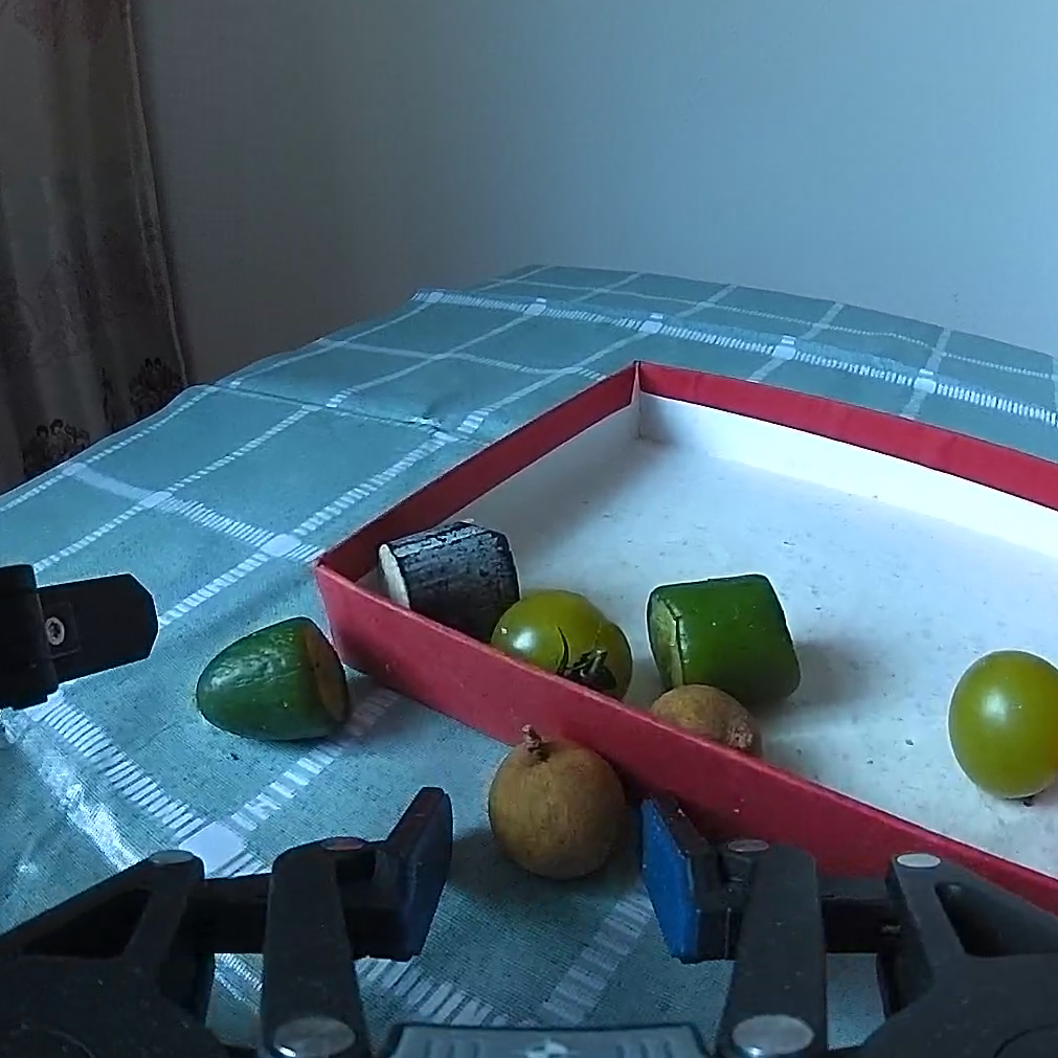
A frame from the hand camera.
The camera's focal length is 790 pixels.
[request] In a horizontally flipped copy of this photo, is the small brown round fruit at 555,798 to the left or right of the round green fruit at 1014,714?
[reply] Right.
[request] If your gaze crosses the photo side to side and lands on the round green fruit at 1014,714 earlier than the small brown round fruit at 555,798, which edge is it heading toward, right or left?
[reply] Left.
